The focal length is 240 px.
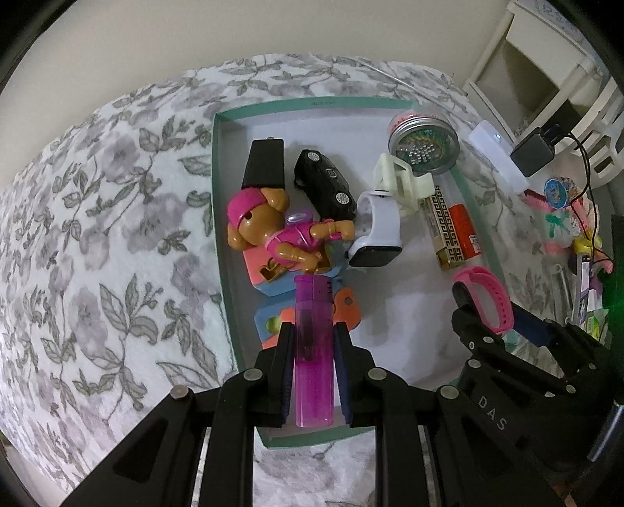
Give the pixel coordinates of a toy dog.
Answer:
(269, 234)

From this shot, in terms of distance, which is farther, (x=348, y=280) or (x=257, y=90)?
(x=257, y=90)

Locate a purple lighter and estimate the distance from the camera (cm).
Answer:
(312,351), 10.7 cm

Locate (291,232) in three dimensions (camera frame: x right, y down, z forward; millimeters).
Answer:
(-12, -21, 144)

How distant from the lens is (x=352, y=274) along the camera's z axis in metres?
0.186

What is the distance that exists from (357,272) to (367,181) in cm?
8.9

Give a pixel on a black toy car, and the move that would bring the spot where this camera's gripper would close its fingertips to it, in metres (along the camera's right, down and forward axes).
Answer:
[326,183], offset (0.012, -0.097, 0.040)

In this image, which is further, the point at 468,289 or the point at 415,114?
the point at 415,114

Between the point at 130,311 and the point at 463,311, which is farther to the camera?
the point at 130,311

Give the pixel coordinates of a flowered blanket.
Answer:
[98, 234]

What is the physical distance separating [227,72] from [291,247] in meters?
0.321

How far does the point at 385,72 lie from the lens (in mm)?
277

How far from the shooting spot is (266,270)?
155mm

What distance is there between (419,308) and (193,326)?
0.600 ft

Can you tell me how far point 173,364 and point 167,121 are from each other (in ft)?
0.883

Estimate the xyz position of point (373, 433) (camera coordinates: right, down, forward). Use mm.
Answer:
(50, 133, 156)

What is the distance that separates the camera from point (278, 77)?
0.251 metres

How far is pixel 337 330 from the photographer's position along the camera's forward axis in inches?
4.33

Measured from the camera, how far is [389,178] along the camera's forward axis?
0.176 metres

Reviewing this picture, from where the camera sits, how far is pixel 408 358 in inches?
6.78

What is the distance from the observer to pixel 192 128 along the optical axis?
0.716 ft
